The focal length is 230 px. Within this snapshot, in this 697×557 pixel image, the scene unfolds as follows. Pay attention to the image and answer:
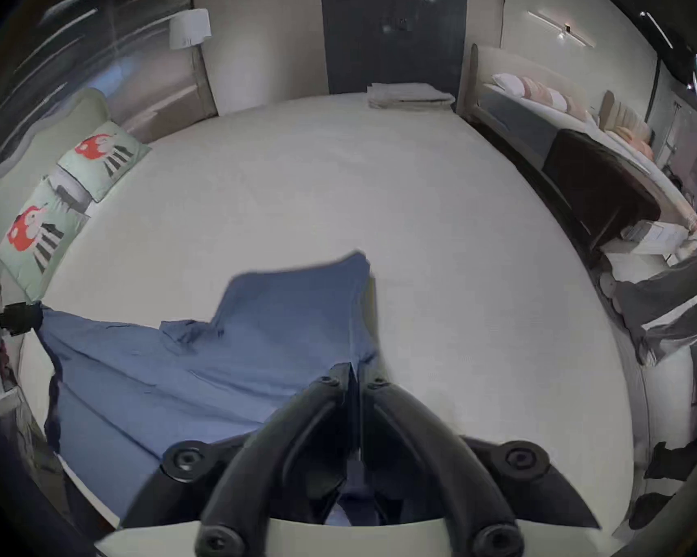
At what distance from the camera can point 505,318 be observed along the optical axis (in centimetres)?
21.7

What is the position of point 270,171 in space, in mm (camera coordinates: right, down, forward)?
(-162, -217, 423)

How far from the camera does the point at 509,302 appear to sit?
226 mm

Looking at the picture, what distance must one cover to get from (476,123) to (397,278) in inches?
105.85

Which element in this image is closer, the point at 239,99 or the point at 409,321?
the point at 409,321

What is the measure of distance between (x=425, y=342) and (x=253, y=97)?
2.874 meters

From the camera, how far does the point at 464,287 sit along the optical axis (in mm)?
244

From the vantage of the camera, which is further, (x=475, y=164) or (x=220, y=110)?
(x=220, y=110)

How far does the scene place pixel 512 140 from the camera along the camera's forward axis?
51.08 inches

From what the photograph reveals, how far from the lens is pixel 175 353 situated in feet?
0.638

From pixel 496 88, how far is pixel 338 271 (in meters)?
2.511

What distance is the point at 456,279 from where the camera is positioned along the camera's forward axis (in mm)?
250

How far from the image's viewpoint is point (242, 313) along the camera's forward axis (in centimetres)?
21.8

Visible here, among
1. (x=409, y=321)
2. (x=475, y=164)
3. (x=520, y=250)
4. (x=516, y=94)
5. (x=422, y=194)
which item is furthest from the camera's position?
(x=516, y=94)

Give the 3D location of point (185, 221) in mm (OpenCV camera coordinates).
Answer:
(-306, -102, 357)

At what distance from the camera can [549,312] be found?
0.693 feet

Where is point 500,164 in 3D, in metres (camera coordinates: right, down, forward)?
(0.342, -0.256, 0.405)

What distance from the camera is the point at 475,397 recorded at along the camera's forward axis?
0.178 metres

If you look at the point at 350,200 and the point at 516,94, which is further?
the point at 516,94

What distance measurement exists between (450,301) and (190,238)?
39.7 cm

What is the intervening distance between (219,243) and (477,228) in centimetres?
38.1

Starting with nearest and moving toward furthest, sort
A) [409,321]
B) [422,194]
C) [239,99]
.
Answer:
[409,321] < [422,194] < [239,99]

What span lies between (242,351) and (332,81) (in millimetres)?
2698
